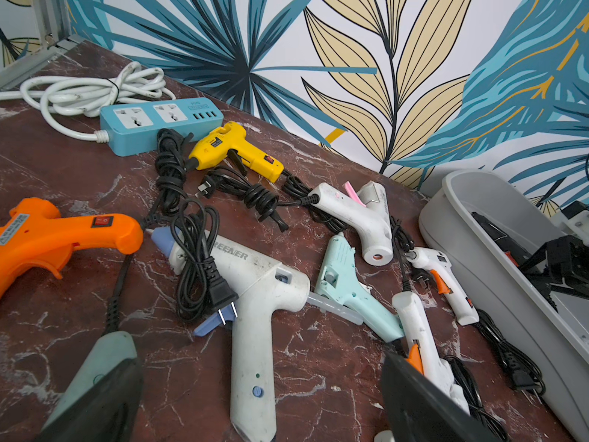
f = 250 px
> What's the depth of the orange gun at (x=38, y=240) in this frame? Answer in metres. Answer in a sentence.
From the lens, the orange gun at (x=38, y=240) is about 0.194 meters away.
> How deep is the big off-white glue gun at (x=271, y=285) relative to the fingertips, in the gripper's pointing direction? Answer in metres. Answer in a sentence.
Along the gripper's pointing direction, the big off-white glue gun at (x=271, y=285) lies ahead of the fingertips by 0.132 meters.
> How far is the big off-white glue gun at (x=271, y=285) displaced sideways from the gripper fingers? Answer in metres. Answer in a sentence.
The TCP must translate sideways to align with the big off-white glue gun at (x=271, y=285), by 0.009 meters to the right.
> Camera-to-large white glue gun at (x=363, y=212) range? Answer in metres. Answer in a sentence.
The distance from the camera to the large white glue gun at (x=363, y=212) is 0.364 meters.
> Would you say the large white glue gun at (x=363, y=212) is left or right of the gripper? Answer in a sentence.
In this image, the large white glue gun at (x=363, y=212) sits on the gripper's right.
